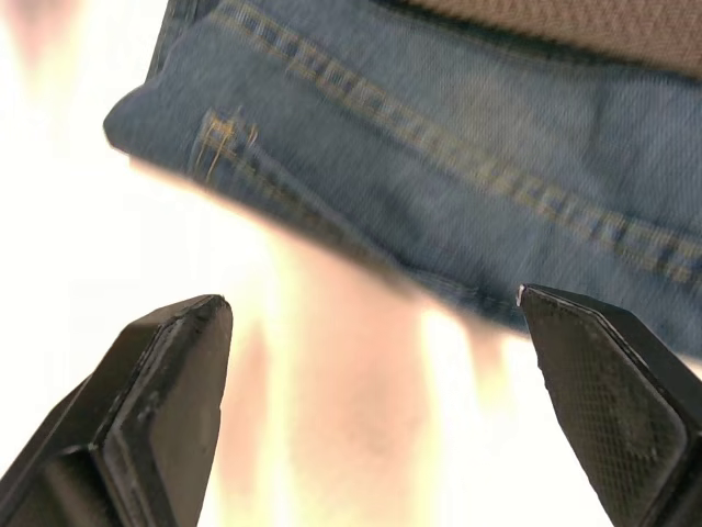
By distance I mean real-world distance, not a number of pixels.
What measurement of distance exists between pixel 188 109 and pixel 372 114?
0.07 metres

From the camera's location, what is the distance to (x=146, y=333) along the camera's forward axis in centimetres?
7.1

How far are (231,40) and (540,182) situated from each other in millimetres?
133

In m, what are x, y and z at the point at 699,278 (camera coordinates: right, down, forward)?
(0.105, 0.005, 0.127)

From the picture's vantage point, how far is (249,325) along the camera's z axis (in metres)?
0.16

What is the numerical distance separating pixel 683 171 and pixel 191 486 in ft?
0.51

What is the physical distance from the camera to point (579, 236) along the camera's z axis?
0.14 metres

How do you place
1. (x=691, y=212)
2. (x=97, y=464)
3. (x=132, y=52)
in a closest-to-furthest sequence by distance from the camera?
(x=97, y=464) < (x=691, y=212) < (x=132, y=52)

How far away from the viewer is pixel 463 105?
15.2 cm

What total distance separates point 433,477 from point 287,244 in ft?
0.31

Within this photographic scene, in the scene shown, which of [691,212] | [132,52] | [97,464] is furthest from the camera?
[132,52]

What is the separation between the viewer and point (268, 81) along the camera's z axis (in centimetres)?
16.8

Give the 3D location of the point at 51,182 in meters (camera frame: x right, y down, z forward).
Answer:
(-0.135, -0.035, 0.191)

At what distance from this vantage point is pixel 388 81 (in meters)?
0.16

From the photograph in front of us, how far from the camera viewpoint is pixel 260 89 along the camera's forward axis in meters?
0.17

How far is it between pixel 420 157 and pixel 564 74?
57 mm

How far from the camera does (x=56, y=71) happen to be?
205mm

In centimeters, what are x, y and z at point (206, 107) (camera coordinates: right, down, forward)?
(-5.7, -6.1, 16.9)

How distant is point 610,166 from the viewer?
0.14 meters

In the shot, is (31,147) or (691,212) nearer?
(691,212)

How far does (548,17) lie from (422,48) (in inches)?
1.70

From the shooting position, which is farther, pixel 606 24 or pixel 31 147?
pixel 31 147
